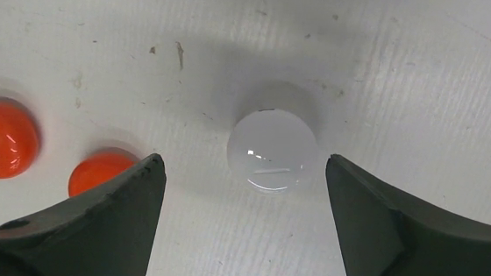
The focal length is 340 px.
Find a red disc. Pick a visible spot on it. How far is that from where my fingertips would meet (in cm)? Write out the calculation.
Where the fingertips would meet: at (246, 162), depth ≈ 14.9 cm
Red disc: at (3, 140), depth ≈ 20.0 cm
Ahead = object depth - fingertip depth = 20.0 - 14.9 = 5.1 cm
Right of the fingertips ≈ -14.4 cm
Down from the fingertips ≈ -0.6 cm
Straight-line distance = √(ahead² + right² + down²) = √(5.1² + (-14.4)² + (-0.6)²) = 15.3 cm
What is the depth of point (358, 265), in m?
0.11
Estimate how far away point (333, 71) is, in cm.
18.2
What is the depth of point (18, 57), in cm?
20.6
